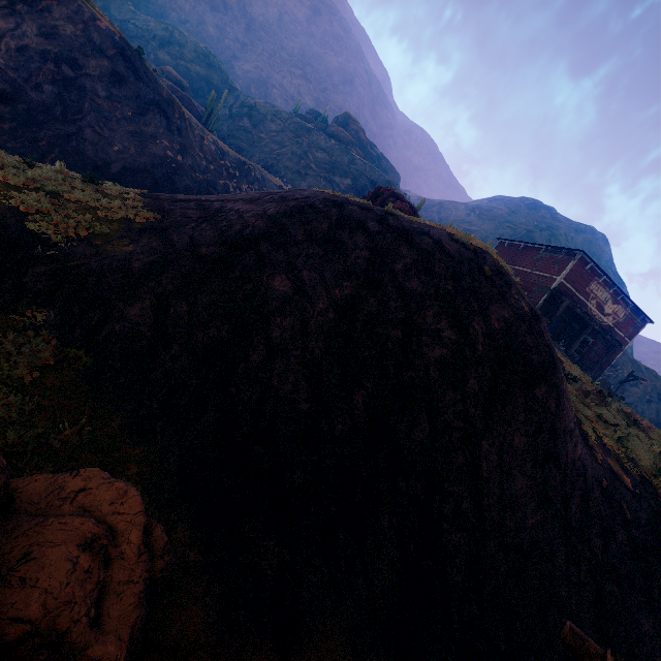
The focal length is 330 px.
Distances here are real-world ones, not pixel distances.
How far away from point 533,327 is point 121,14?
78.4 metres

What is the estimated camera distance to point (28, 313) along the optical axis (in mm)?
7559

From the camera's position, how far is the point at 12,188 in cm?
901

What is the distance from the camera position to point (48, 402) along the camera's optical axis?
614cm

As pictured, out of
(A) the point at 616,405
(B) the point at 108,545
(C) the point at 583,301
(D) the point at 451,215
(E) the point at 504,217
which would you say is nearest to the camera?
(B) the point at 108,545

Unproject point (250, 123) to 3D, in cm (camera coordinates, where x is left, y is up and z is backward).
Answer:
(1222, 3160, -5044)

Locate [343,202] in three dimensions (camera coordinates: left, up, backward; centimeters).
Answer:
(-54, 534, -1384)

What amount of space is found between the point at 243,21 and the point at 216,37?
28.5 feet

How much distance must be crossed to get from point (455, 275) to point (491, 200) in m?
74.3

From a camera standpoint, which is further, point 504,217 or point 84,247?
point 504,217

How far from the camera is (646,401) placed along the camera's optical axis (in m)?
37.8

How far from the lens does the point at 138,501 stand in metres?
3.79

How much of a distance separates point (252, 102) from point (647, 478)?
6417 centimetres

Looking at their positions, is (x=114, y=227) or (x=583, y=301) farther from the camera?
(x=583, y=301)

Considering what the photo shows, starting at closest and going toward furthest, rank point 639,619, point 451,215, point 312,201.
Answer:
1. point 639,619
2. point 312,201
3. point 451,215

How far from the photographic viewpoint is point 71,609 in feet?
8.64

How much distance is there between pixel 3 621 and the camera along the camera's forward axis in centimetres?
241

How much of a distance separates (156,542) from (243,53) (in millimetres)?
94172

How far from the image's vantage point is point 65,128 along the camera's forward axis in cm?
1889

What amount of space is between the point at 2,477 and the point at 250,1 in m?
108

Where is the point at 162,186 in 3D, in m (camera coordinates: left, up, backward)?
(11.87, 10.19, -23.38)

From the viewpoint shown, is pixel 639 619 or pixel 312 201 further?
pixel 312 201

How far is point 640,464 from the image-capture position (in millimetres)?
10633
